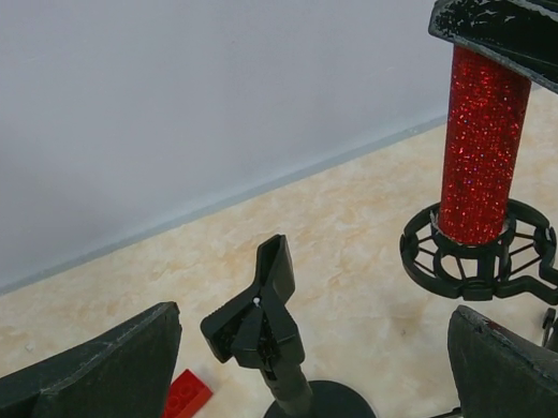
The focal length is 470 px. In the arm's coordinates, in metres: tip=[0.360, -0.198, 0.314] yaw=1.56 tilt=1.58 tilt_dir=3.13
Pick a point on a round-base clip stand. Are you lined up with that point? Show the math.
Round-base clip stand: pixel (297, 397)
Spot straight below the gripper: below the image
Gap right in the image ≈ -0.034 m
Gap up in the image ≈ 0.044 m
Image right, in the arm's axes = (cos(yaw), sin(yaw)) = (cos(1.56), sin(1.56)) = (0.011, 1.000)
Image up, in the arm's axes = (-sin(yaw), cos(yaw)) = (-1.000, 0.011)
Move = gap right × image right + gap up × image up = -0.034 × (0.011, 1.000) + 0.044 × (-1.000, 0.011) = (-0.044, -0.034) m
Goal = tip + move = (0.360, -0.198) + (-0.044, -0.034) = (0.316, -0.232) m
Distance to move = √((-0.044)² + (-0.034)²) = 0.056 m
Lined up (within 0.02 m)? 0.056 ≥ 0.02, so no
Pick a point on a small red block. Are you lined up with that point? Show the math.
Small red block: pixel (184, 404)
Spot straight below the gripper: below the image
Gap right in the image ≈ -0.167 m
Gap up in the image ≈ 0.097 m
Image right, in the arm's axes = (cos(yaw), sin(yaw)) = (cos(1.56), sin(1.56)) = (0.011, 1.000)
Image up, in the arm's axes = (-sin(yaw), cos(yaw)) = (-1.000, 0.011)
Move = gap right × image right + gap up × image up = -0.167 × (0.011, 1.000) + 0.097 × (-1.000, 0.011) = (-0.099, -0.166) m
Goal = tip + move = (0.360, -0.198) + (-0.099, -0.166) = (0.261, -0.364) m
Distance to move = √((-0.099)² + (-0.166)²) = 0.193 m
Lined up (within 0.02 m)? 0.193 ≥ 0.02, so no
